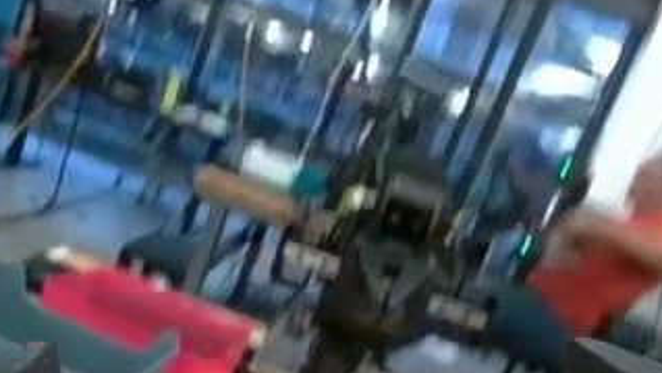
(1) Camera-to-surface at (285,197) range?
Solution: 2.16 metres
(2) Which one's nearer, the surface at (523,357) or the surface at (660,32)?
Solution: the surface at (523,357)
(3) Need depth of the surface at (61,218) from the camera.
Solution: 3.86 metres
